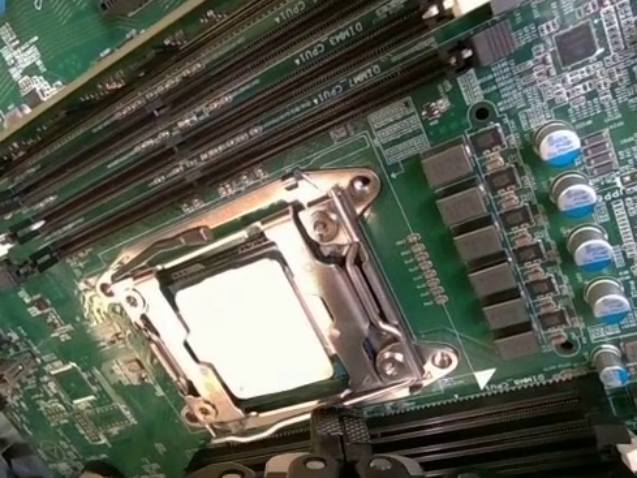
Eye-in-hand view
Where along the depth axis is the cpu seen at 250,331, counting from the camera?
About 15.1cm
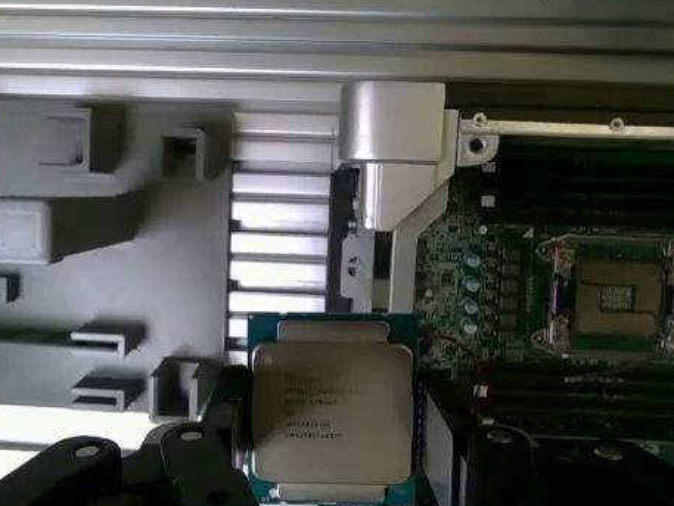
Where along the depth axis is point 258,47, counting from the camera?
About 37.0cm
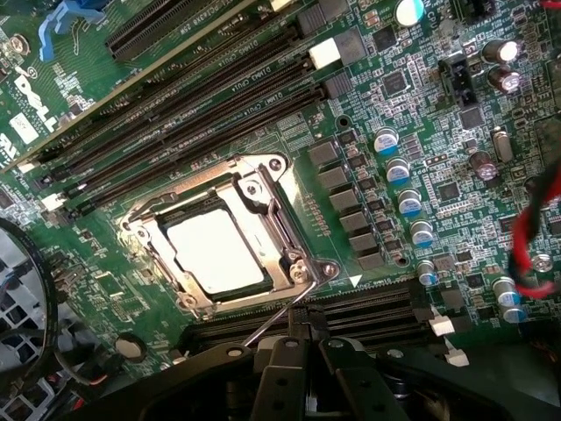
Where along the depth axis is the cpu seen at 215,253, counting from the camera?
About 16.7cm
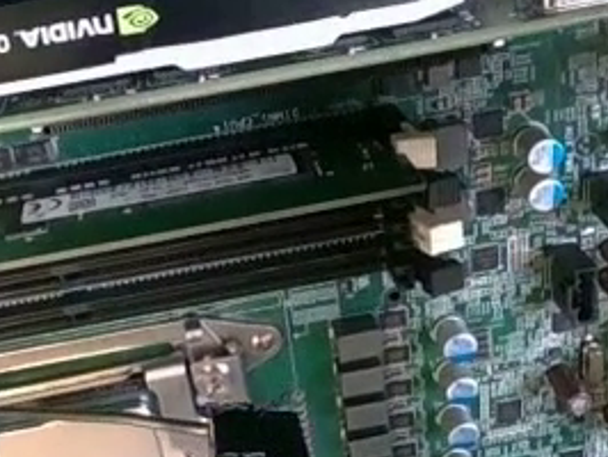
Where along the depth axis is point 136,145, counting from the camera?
About 18.4cm
